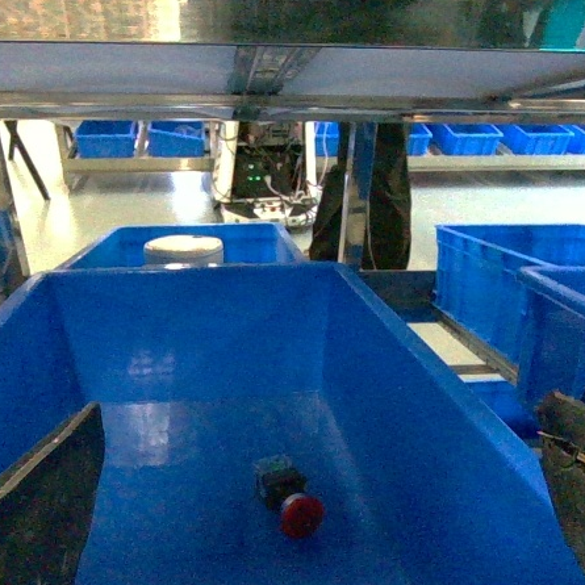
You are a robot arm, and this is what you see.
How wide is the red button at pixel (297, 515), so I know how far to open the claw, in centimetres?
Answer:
That'd be about 3.5 cm.
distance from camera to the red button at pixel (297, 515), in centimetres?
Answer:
It's about 42.9 cm away.
